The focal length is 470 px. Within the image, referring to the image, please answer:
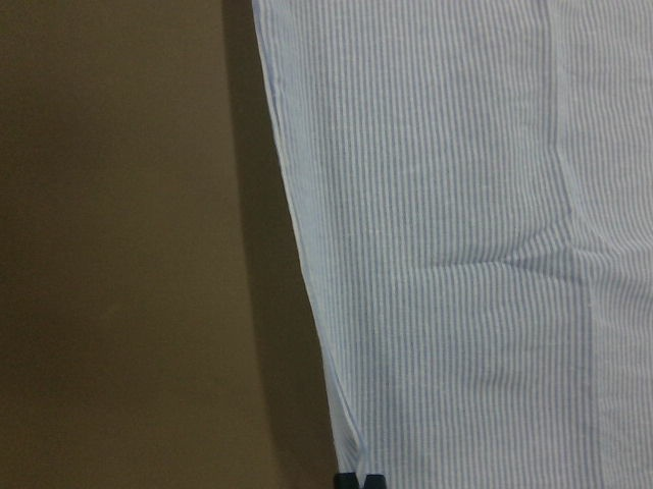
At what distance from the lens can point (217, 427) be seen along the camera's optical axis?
176mm

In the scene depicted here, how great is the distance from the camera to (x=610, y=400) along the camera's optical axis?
0.197 meters

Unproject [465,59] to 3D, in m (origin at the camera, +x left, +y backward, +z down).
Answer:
(-0.058, -0.200, -0.079)

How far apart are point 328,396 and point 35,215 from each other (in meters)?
0.127

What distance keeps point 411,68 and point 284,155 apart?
0.214 feet

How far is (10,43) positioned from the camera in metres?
0.178

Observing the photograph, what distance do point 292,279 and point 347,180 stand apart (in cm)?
4.5

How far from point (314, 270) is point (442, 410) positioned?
75 millimetres

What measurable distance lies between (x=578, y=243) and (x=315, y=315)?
0.113 m

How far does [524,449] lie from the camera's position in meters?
0.191

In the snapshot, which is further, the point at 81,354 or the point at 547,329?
the point at 547,329

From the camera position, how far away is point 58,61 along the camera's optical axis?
0.179m

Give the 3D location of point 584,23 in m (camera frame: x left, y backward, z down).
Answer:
(-0.114, -0.210, -0.099)

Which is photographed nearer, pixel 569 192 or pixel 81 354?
pixel 81 354

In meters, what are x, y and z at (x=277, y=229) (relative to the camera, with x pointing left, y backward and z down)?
(0.019, -0.185, -0.007)

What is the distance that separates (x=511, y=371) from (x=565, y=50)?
0.141 meters

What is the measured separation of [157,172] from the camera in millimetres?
181

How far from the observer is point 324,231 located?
18.7 centimetres

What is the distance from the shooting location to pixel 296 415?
18.0cm

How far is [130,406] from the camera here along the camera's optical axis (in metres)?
0.172

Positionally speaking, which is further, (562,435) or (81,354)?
(562,435)
